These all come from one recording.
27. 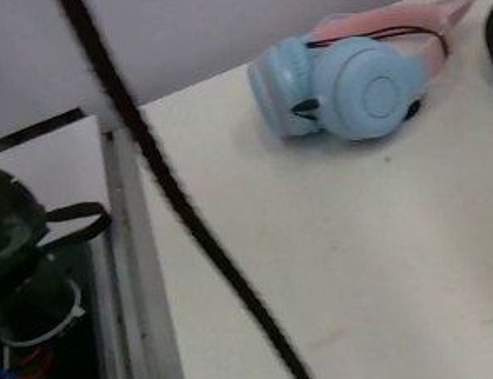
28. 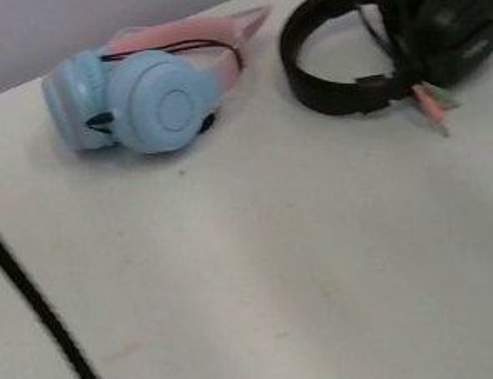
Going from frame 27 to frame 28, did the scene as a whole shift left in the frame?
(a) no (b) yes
b
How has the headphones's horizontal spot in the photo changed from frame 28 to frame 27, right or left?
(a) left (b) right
b
